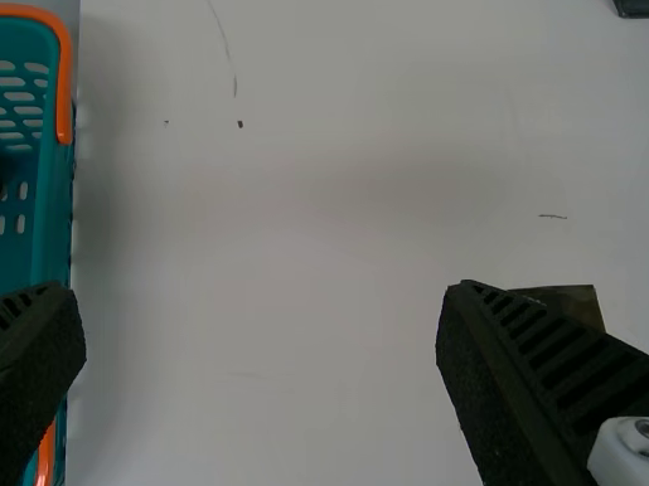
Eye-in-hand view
1. I want the one farther from the camera, the spot at pixel (357, 47) or the basket seen at (52, 222).
spot at pixel (357, 47)
2. Distance of the spot at pixel (173, 67) relative to the basket seen at (52, 222) in inches?
6.9
3. Does the camera see the spot at pixel (122, 453) from a shorter distance than the spot at pixel (513, 271)?
yes
4. Compute the depth of the spot at pixel (173, 67) in camera coordinates. Measure in inches.
15.8
5. What is the direct line distance between the spot at pixel (513, 271) and the spot at pixel (574, 8) in inches?
10.7
